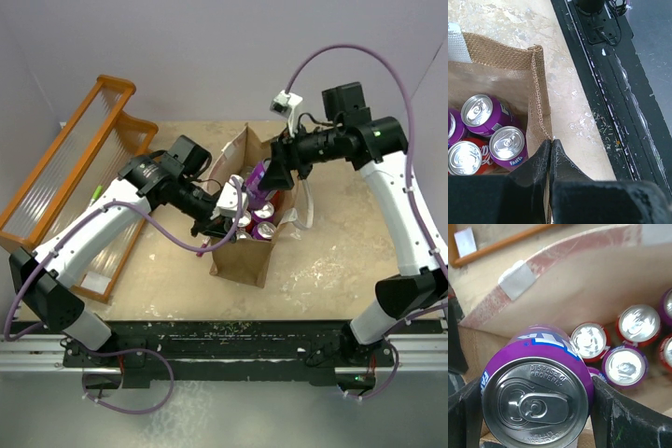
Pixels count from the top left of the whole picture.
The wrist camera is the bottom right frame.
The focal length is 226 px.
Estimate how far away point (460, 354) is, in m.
0.250
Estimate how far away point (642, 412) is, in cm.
8.6
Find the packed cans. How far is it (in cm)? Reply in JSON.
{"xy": [639, 324], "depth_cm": 32.4}
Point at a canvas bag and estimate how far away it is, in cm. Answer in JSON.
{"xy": [593, 284], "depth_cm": 29.2}
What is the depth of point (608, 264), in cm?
25.7
